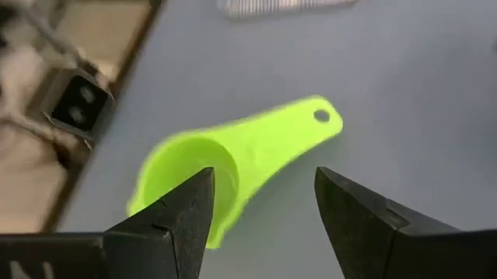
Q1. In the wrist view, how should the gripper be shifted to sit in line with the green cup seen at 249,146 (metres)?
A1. left 0.009 / up 0.001

